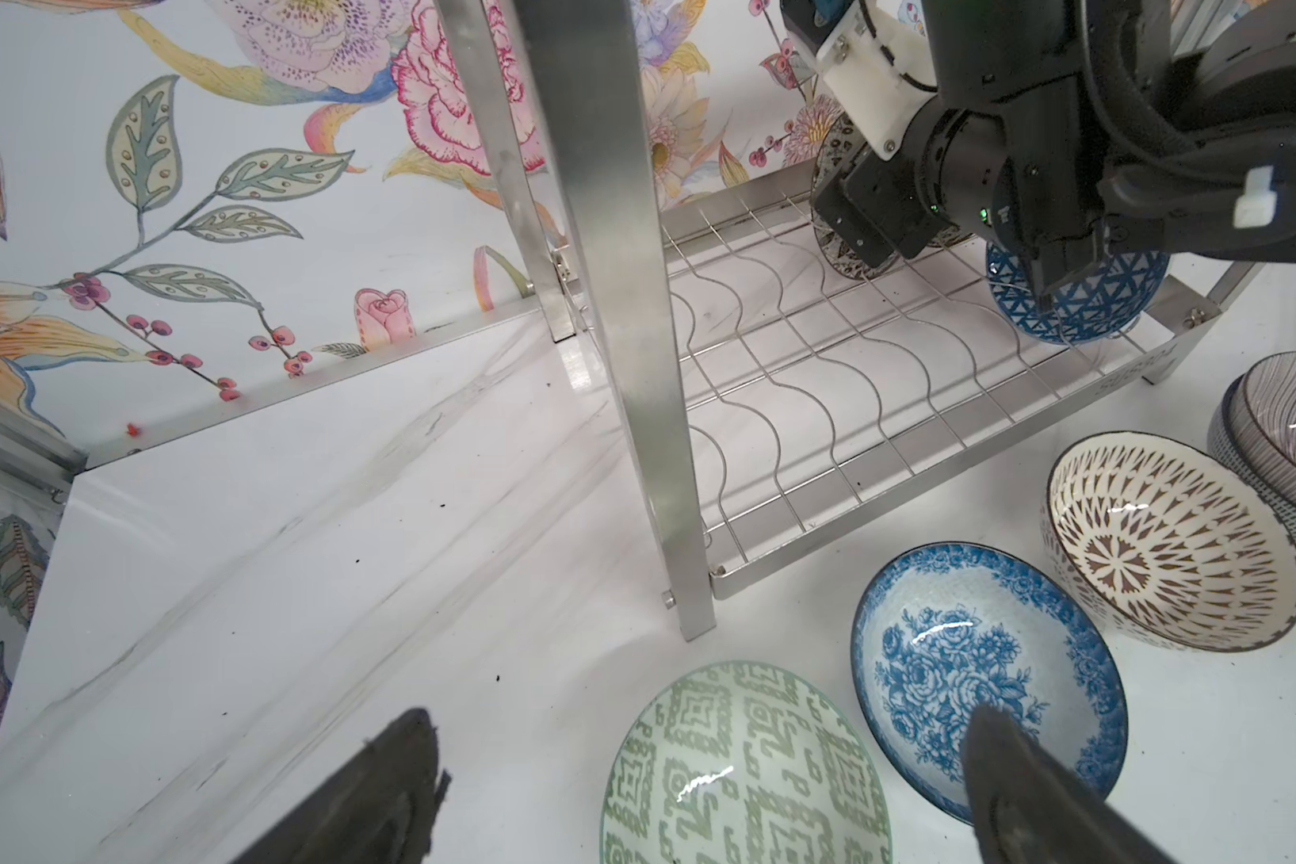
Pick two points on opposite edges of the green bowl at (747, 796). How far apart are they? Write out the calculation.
Actual span ≈ 12.0 cm
Edge pixels: (605, 792), (883, 792)
Span in pixels = 883 - 605 = 278 px
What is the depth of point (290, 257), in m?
0.42
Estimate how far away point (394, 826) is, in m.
0.08
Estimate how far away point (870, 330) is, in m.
0.39
